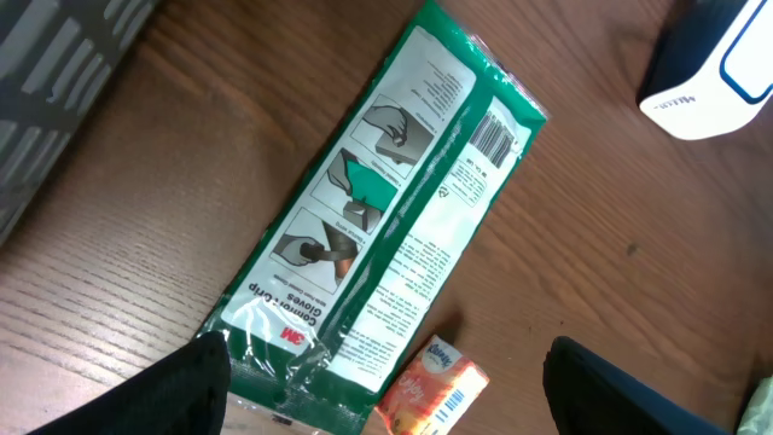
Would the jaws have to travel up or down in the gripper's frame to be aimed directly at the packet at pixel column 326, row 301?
down
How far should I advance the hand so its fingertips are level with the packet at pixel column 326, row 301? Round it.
about 14 cm
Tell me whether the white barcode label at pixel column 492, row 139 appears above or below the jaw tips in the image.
above
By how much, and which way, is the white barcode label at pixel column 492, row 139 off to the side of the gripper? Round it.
right 8 cm
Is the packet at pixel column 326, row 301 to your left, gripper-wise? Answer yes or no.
yes
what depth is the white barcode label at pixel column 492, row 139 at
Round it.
about 31 cm
